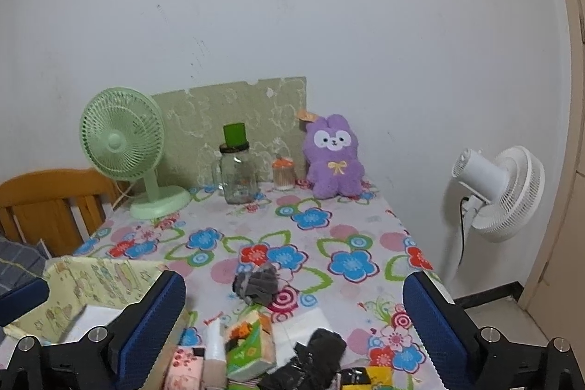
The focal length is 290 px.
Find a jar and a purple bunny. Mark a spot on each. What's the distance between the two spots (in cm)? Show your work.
Jar: pixel (238, 179), depth ≈ 66.7 cm
Purple bunny: pixel (334, 160), depth ≈ 67.0 cm
Gap across the image ≈ 22.9 cm
Depth gap = 67.0 − 66.7 = 0.3 cm
Total distance = √(gap across the image² + depth gap²) = √(22.9² + 0.3²) = 22.9 cm
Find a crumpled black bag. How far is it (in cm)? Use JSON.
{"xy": [306, 369], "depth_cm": 22.0}
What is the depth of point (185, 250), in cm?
51.3
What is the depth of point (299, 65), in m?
0.700
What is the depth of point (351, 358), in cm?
28.4
